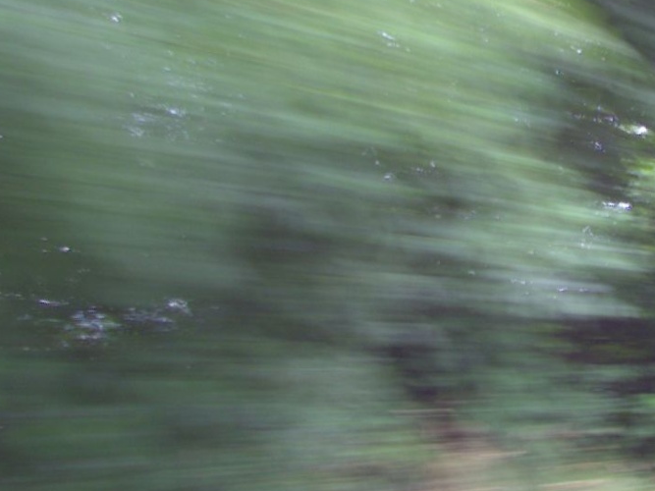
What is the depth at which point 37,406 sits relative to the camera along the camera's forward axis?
12.9 ft

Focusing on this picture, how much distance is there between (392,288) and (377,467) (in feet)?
5.11

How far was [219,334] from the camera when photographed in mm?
4435

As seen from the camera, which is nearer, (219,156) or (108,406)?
(219,156)

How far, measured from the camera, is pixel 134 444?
4.13m

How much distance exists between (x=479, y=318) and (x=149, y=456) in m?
2.91

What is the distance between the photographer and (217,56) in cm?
271

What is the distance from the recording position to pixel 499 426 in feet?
20.1

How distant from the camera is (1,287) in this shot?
3.60 meters

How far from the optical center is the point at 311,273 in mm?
4368

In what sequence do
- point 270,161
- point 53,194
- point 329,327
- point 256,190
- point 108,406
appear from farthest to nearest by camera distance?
point 329,327 → point 108,406 → point 256,190 → point 270,161 → point 53,194

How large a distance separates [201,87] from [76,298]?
1.04 meters

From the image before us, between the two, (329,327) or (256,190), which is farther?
(329,327)

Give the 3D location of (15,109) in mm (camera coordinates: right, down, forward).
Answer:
(-763, -315, 2697)

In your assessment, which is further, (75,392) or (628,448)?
(628,448)

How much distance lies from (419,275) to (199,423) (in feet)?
3.67

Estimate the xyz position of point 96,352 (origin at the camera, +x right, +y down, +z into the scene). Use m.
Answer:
(-0.89, 0.42, 4.09)

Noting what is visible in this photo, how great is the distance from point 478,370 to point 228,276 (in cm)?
261

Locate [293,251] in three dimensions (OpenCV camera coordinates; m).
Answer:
(-0.15, 0.04, 4.88)

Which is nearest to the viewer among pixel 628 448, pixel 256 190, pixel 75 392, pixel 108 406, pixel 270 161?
pixel 270 161

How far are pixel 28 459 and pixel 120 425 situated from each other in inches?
13.7

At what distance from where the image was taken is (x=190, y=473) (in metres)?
4.20

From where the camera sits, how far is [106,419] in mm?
3922
